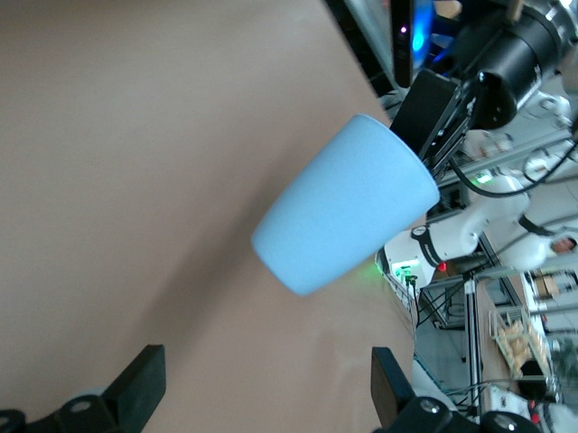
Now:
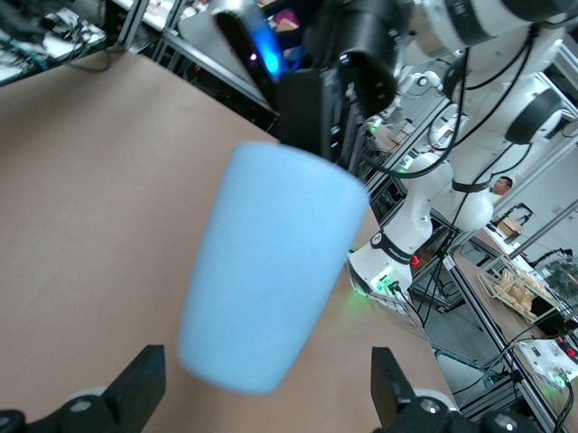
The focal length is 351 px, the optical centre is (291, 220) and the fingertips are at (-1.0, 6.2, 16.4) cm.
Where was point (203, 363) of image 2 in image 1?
[268, 254]
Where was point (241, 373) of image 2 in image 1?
[289, 274]
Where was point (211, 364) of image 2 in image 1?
[273, 258]
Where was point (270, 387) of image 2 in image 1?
[303, 292]
